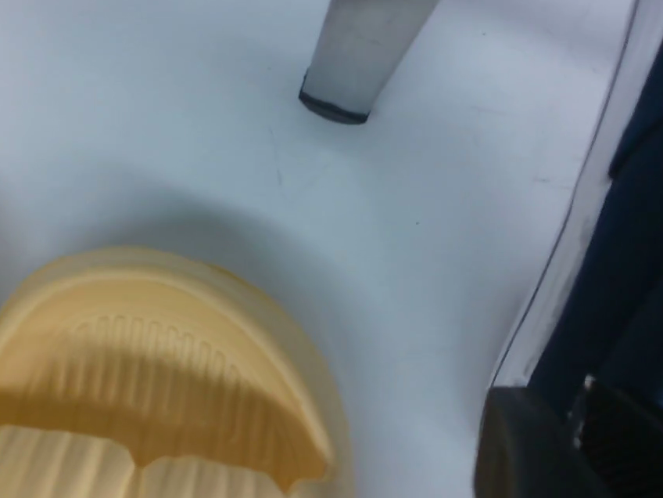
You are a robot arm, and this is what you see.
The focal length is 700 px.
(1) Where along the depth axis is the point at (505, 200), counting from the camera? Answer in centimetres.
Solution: 22 cm
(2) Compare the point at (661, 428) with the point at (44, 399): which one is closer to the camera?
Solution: the point at (661, 428)
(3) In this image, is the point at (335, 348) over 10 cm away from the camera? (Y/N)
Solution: Y
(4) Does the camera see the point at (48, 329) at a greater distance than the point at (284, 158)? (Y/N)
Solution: N
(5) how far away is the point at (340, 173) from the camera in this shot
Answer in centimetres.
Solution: 21 cm
